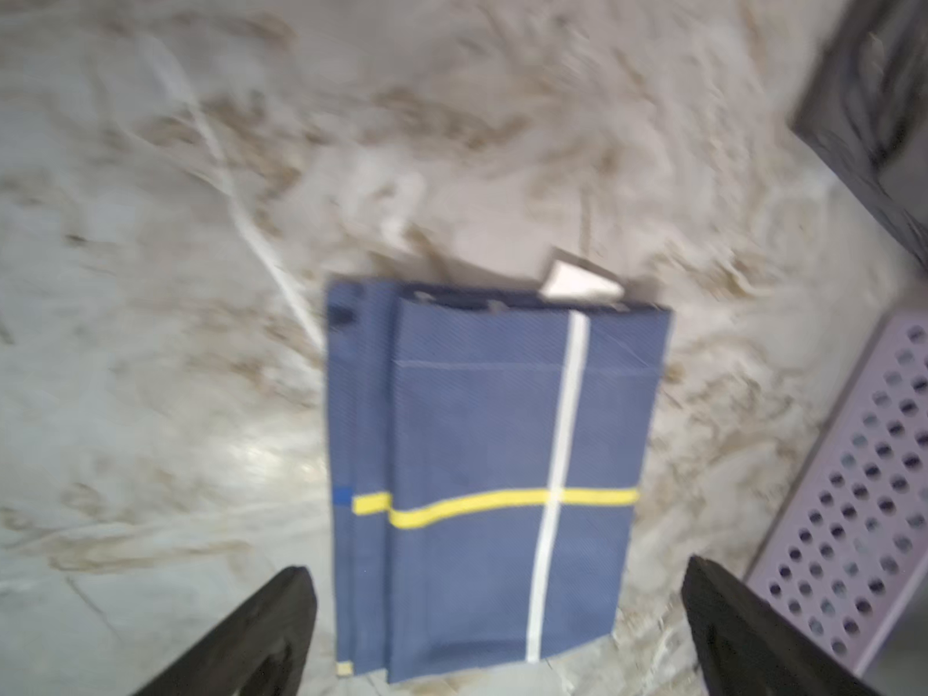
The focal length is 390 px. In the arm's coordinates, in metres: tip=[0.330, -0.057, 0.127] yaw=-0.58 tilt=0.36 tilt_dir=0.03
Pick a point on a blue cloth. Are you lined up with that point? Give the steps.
Blue cloth: pixel (445, 363)
Spot straight below the gripper: (437, 407)
Offset right in the image ≈ 0.004 m
Offset up in the image ≈ 0.021 m
Image right, in the arm's axes = (cos(yaw), sin(yaw)) = (cos(-0.58), sin(-0.58)) = (0.836, -0.548)
Image up, in the arm's axes = (-sin(yaw), cos(yaw)) = (0.548, 0.836)
Move = offset right * image right + offset up * image up = 0.004 * (0.836, -0.548) + 0.021 * (0.548, 0.836) = (0.015, 0.015) m
Goal = tip + move = (0.330, -0.057) + (0.015, 0.015) = (0.345, -0.042) m
Distance to move = sqrt(0.015^2 + 0.015^2) = 0.021 m
Lined up (within 0.02 m)? 0.021 >= 0.02, so no
